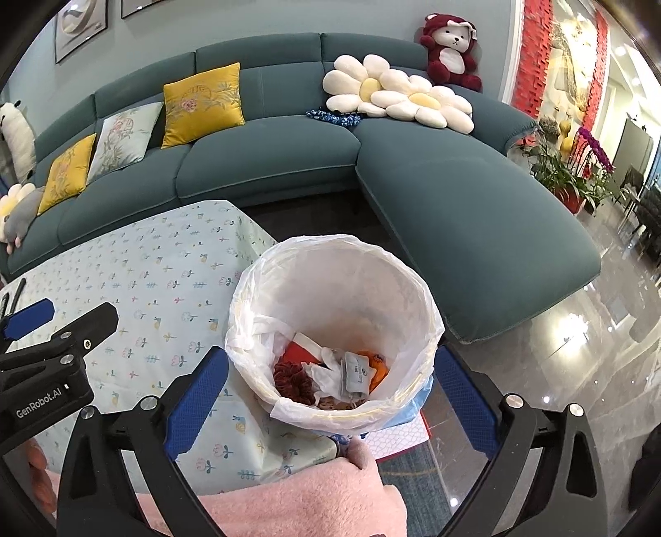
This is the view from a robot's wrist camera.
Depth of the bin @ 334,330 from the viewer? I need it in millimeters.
486
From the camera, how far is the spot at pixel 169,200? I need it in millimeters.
771
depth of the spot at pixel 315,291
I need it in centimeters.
42.4
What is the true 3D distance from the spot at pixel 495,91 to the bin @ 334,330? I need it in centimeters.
170.5
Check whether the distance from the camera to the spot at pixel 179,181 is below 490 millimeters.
Nope.
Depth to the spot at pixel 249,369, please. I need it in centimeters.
24.0
